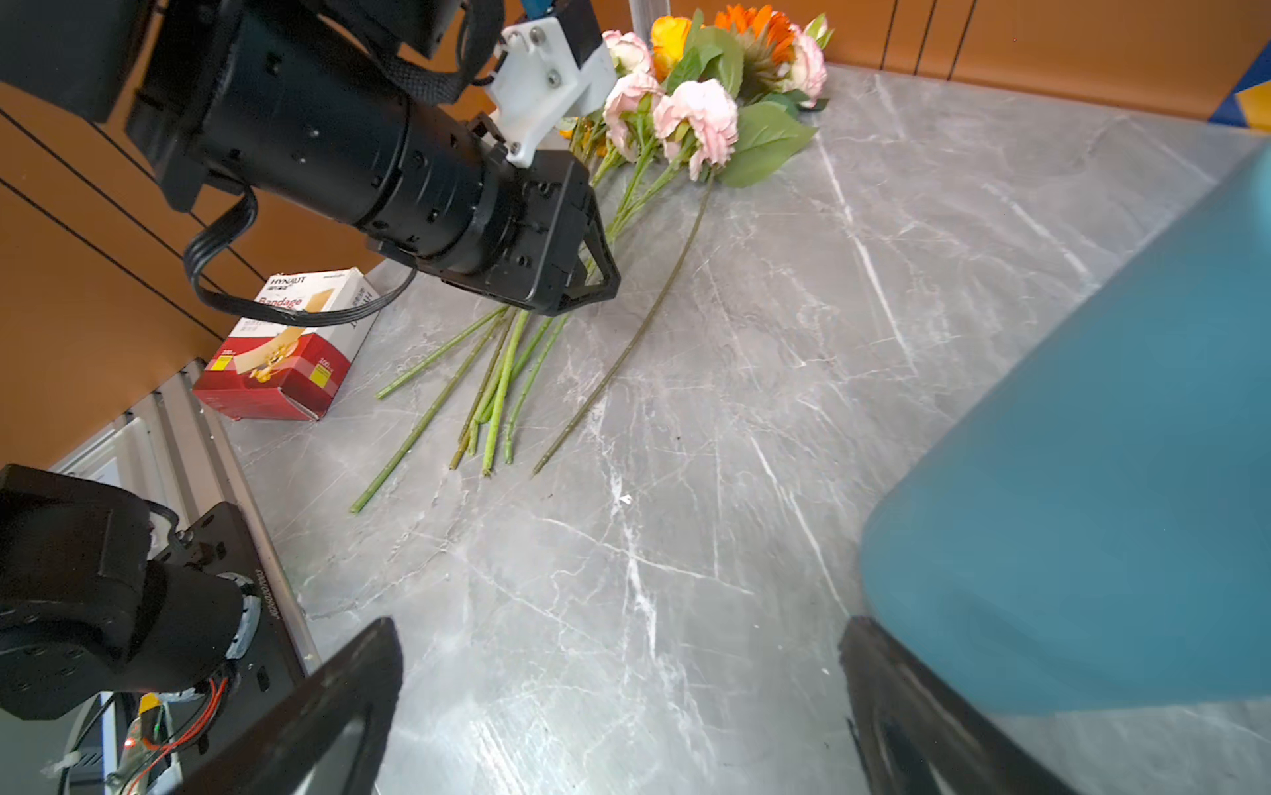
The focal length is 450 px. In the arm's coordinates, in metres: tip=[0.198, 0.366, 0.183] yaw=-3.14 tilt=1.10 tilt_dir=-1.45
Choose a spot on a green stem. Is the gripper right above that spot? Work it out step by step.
Green stem: at (421, 426)
Spot straight below the gripper: (694, 687)
Gap right in the image ≈ -0.201 m
Gap up in the image ≈ 0.170 m
Image right, in the arm's axes = (cos(yaw), sin(yaw)) = (cos(-3.14), sin(-3.14)) = (-1.000, -0.002)
Image up, in the arm's axes = (-sin(yaw), cos(yaw)) = (0.002, -1.000)
Move = gap right × image right + gap up × image up = -0.201 × (-1.000, -0.002) + 0.170 × (0.002, -1.000) = (0.201, -0.170) m
Target = tip + move = (0.198, 0.366) + (0.201, -0.170) = (0.399, 0.196) m
Distance to move = √(0.201² + (-0.170)²) = 0.263 m
Lined up (within 0.02 m)? 0.263 ≥ 0.02, so no
